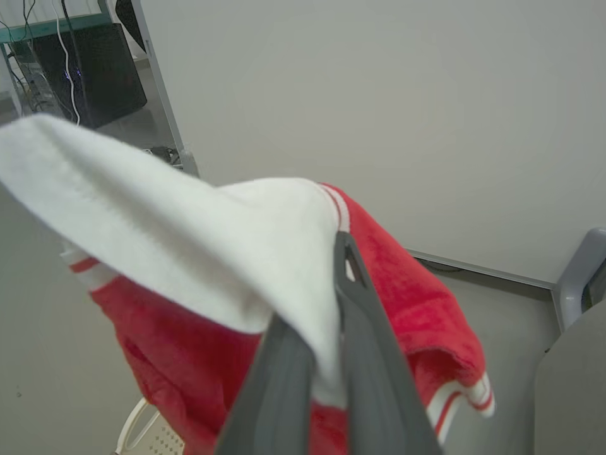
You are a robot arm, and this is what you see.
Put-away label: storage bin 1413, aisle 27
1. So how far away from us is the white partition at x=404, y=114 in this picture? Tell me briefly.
Roughly 54.2 cm.
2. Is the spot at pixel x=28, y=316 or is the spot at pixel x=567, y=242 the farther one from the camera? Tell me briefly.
I'd go with the spot at pixel x=28, y=316.
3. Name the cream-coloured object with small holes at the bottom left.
a plastic basket
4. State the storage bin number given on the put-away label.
1413
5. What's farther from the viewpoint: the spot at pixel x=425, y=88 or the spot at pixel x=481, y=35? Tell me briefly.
The more distant is the spot at pixel x=425, y=88.
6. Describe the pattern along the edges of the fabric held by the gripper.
red and white stripes
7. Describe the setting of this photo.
It is an indoor room with a plain grey floor and a large white panel.
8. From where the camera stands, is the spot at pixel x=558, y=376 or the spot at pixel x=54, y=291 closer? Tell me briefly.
I'd say the spot at pixel x=558, y=376.
